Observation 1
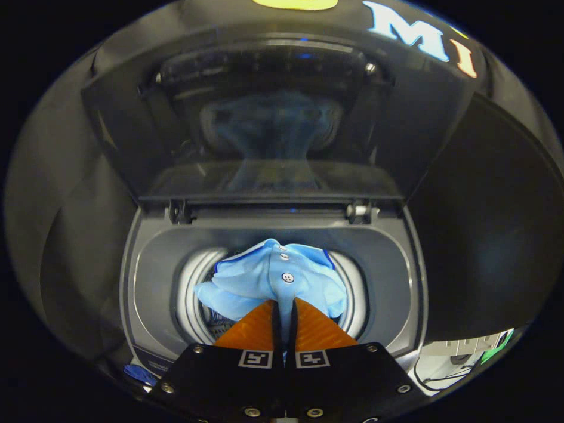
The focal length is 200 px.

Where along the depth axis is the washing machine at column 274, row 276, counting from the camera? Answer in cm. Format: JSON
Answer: {"value_cm": 15.2}
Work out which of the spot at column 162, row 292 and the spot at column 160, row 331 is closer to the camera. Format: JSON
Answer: {"value": "spot at column 160, row 331"}
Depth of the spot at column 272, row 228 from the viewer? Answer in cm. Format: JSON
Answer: {"value_cm": 23.3}
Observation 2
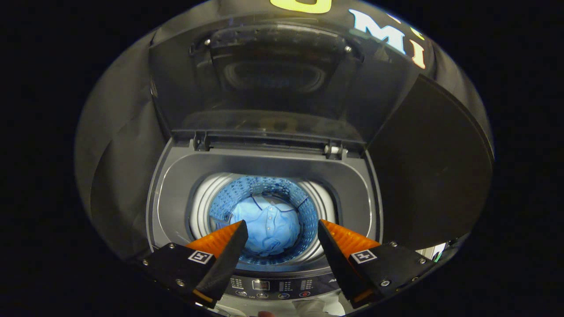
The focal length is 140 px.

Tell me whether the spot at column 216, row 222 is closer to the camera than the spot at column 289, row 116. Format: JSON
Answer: {"value": false}
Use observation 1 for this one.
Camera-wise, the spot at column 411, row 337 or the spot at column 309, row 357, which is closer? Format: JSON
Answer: {"value": "spot at column 309, row 357"}
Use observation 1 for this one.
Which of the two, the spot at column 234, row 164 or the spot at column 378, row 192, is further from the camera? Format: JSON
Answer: {"value": "spot at column 378, row 192"}
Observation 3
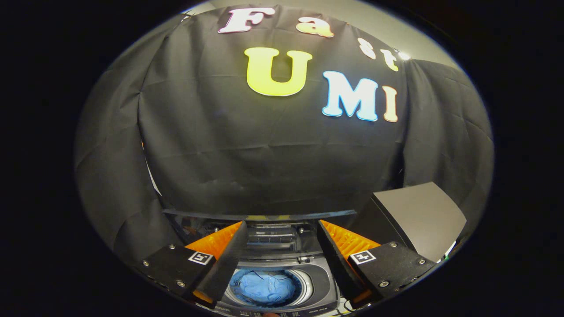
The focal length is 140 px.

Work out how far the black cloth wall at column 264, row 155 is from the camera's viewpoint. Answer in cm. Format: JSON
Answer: {"value_cm": 71.5}
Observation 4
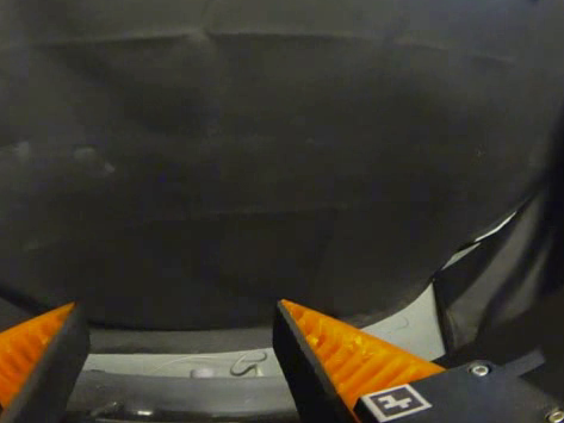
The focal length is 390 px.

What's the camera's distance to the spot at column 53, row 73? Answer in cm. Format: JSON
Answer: {"value_cm": 44.1}
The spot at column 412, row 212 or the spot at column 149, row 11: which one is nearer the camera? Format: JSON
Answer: {"value": "spot at column 149, row 11"}
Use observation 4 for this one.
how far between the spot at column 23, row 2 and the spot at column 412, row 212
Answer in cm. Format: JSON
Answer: {"value_cm": 87.0}
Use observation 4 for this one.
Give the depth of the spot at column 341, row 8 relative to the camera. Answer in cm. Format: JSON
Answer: {"value_cm": 50.8}
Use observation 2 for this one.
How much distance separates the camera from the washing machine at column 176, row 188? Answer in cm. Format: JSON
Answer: {"value_cm": 19.0}
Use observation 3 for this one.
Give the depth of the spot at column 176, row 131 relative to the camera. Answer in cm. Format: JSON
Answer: {"value_cm": 48.7}
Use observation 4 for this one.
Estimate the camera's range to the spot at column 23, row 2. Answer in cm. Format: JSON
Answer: {"value_cm": 34.6}
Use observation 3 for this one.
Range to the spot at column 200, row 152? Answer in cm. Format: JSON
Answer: {"value_cm": 59.1}
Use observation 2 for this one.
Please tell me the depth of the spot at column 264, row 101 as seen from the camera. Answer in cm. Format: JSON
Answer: {"value_cm": 18.1}
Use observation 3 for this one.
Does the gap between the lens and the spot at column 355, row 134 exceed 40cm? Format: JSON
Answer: {"value": true}
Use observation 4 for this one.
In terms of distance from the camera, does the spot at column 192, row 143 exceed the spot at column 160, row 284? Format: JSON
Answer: {"value": false}
